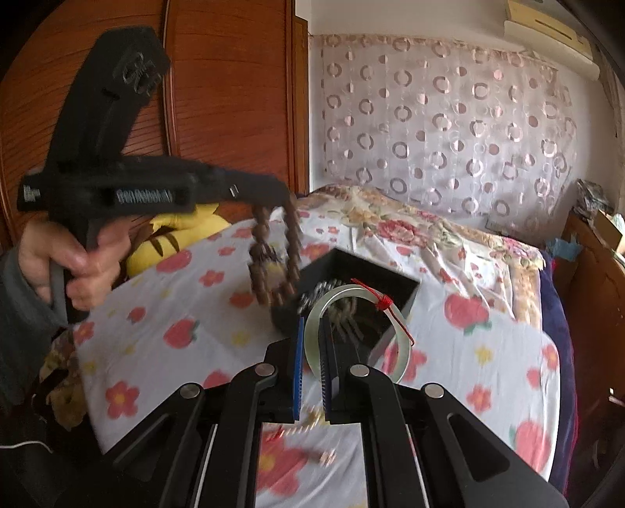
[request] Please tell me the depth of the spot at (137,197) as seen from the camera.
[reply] Approx. 76 millimeters
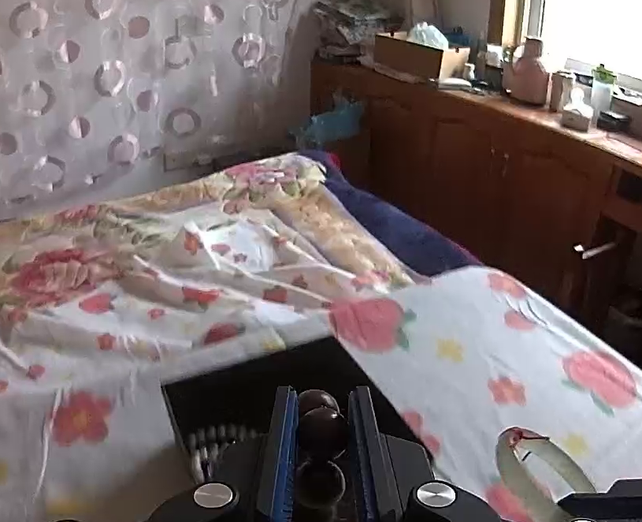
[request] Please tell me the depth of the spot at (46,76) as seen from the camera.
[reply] Approx. 1580 millimeters
